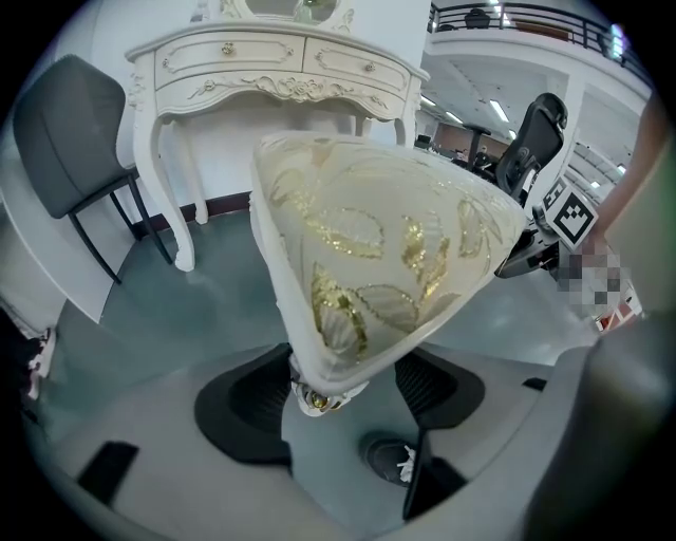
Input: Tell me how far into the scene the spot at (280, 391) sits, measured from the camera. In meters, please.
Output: Approx. 0.070 metres.
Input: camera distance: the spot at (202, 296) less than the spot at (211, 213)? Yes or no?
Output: Yes.
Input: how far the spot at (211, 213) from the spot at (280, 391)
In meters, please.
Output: Approx. 1.034 metres.
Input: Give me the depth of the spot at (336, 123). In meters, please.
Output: Approx. 0.728 metres.
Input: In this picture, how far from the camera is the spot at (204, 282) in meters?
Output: Approx. 0.465 metres.
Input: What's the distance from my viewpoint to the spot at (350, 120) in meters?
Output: Approx. 0.745 metres.
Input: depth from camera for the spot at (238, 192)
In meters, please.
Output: Approx. 0.753 metres.
